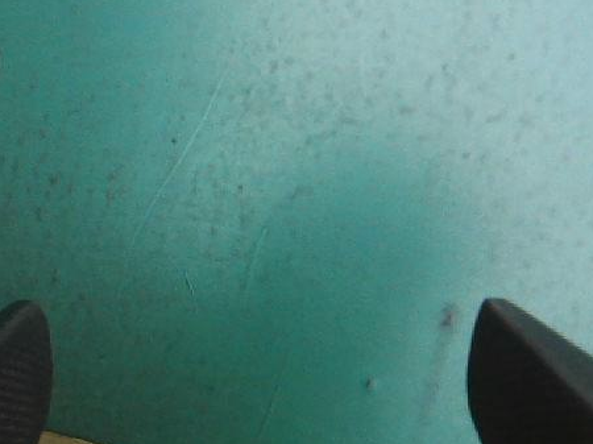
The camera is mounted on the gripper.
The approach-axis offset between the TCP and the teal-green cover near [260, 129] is 13.1 cm.
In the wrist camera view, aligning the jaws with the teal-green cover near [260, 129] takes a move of 0.2 cm to the right and 0.3 cm up.
